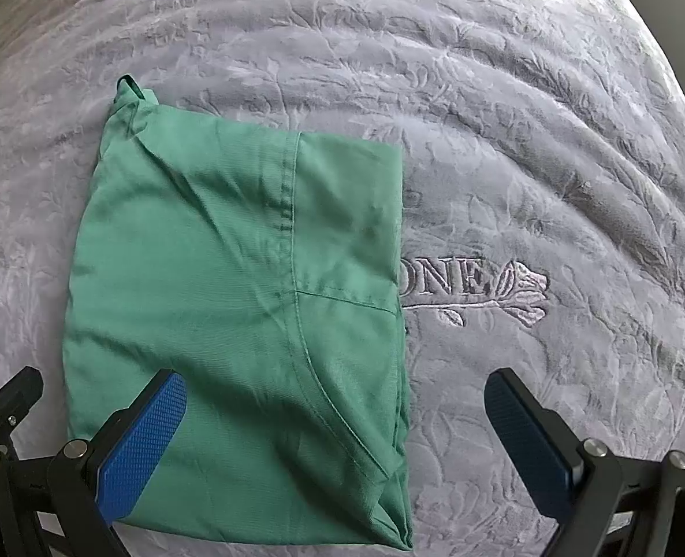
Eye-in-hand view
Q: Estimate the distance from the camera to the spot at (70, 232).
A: 28.0 centimeters
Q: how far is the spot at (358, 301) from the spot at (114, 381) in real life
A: 17.3 centimeters
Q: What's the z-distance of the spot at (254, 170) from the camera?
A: 22.5 centimeters
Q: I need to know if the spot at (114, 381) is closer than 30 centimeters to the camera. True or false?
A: true
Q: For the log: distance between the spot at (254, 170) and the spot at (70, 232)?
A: 22.4 centimeters
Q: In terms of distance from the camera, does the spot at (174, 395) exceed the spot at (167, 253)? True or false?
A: false
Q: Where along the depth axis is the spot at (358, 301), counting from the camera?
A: 22.4 centimeters
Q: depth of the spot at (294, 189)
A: 23.3 centimeters
